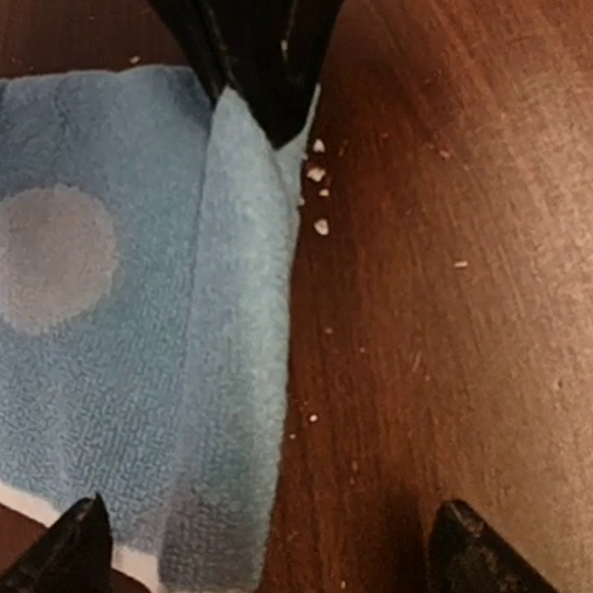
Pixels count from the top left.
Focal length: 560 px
For alignment with the blue towel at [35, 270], the direction of travel is left.
